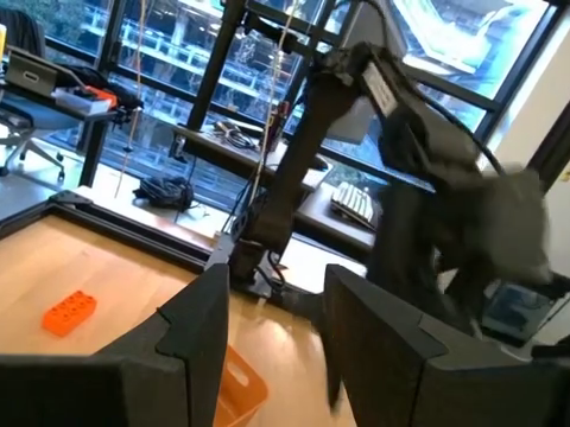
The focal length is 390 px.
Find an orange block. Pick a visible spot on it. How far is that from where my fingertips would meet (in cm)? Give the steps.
Where the fingertips would meet: pixel (274, 284), depth: about 11.0 cm
Orange block: pixel (73, 310), depth: about 48.1 cm
Ahead = object depth - fingertip depth = 48.1 - 11.0 = 37.1 cm
Right of the fingertips: about -21.9 cm
Down from the fingertips: about 9.8 cm
Distance = sqrt(ahead^2 + right^2 + down^2) = sqrt(37.1^2 + (-21.9)^2 + 9.8^2) = 44.2 cm
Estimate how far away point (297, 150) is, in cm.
60.4
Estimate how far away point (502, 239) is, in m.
0.293
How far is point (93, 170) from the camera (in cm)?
229.0
